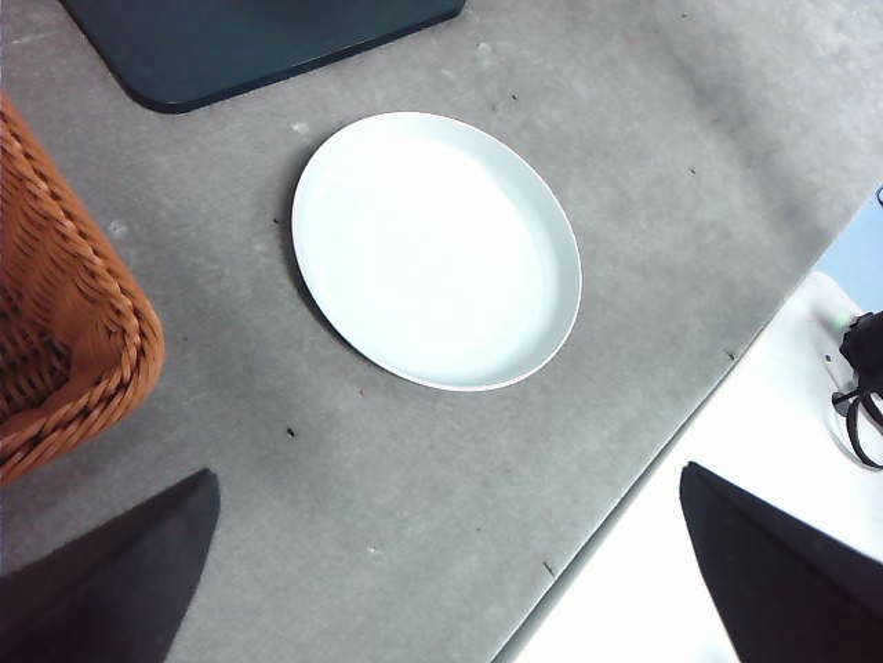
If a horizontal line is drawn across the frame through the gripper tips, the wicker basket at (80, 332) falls above it.
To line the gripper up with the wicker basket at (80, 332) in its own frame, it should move 0.158 metres left and 0.022 metres down.
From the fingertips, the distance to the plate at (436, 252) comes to 0.281 metres.
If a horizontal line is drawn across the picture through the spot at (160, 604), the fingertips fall above it.
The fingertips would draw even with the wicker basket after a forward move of 0.145 metres.
